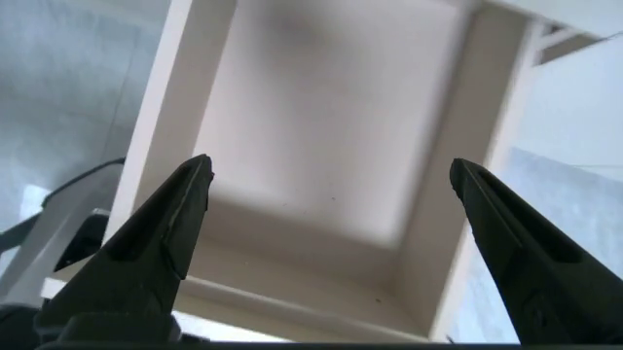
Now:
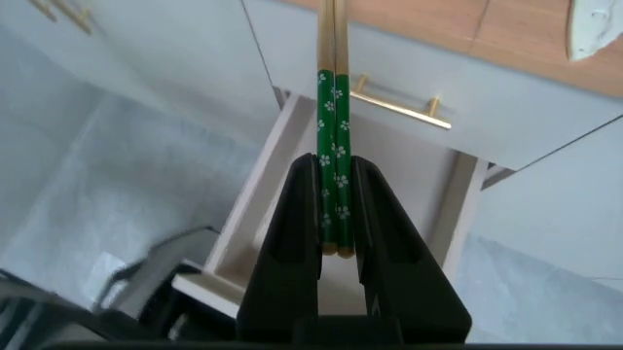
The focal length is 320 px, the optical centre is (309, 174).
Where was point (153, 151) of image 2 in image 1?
[15, 53]
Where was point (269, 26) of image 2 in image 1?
out of view
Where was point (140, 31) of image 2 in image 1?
out of view
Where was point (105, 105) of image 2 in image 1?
out of view
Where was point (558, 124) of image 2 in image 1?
out of view
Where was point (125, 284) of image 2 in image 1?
[16, 250]
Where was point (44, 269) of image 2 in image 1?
out of view
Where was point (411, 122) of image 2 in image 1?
out of view
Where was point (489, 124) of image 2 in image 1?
out of view
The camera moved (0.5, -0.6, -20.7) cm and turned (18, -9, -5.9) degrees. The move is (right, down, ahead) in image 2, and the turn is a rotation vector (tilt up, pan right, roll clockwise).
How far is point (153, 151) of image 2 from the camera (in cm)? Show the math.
Match in image 1: (15, 53)
Lens distortion: small
With the camera's turn undone = (15, 53) rotated by (-18, 9, 5.9) degrees = (119, 144)
Disparity in x = 119 - 153 = -34 px
Pixels from centre = 119 - 309 = -190 px
Depth = (focal length * move right - pixels from centre * move ahead) / disparity = (320 * 0.5 - (-190) * (-20.7)) / (-34) = (160 - 3933) / (-34) = -3773 / (-34) = 111.0 cm
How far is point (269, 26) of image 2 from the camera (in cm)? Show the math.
Match in image 1: out of view, so can't triangulate
Estimated depth ~ 36.6 cm
